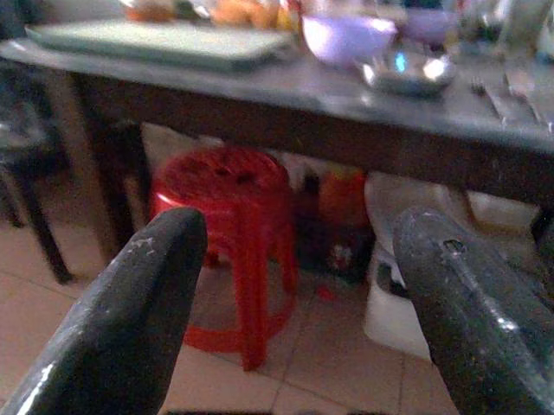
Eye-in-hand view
[INFO] the red stool seen at [226, 181] z-depth: 720 millimetres
[INFO] distance from camera to the point at [419, 219]: 93 millimetres
[INFO] the point at [330, 356] distance to camera: 912 millimetres
[INFO] the point at [338, 317] range from camera: 1004 millimetres
